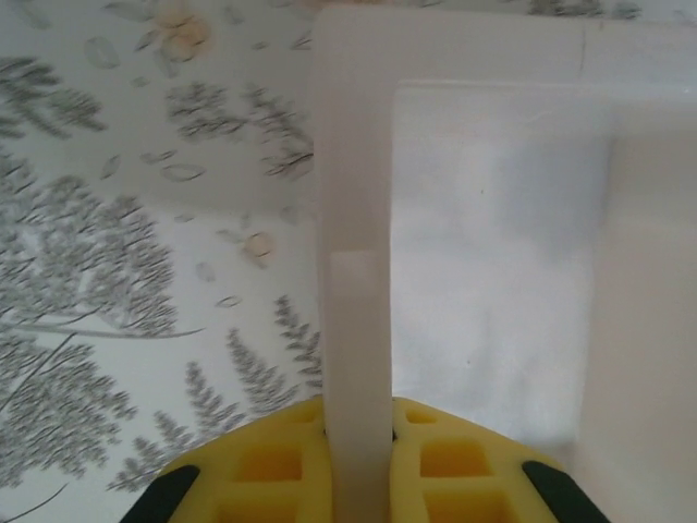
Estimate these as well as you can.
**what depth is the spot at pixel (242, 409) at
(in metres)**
It's 0.148 m away.

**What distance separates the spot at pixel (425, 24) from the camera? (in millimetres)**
Estimated at 63 mm.

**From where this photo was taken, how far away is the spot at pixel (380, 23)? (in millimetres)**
About 62 mm from the camera.

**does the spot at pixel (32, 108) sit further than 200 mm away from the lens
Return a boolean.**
false

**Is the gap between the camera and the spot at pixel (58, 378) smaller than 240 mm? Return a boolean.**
true

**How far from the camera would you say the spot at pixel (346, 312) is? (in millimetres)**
68 mm from the camera.

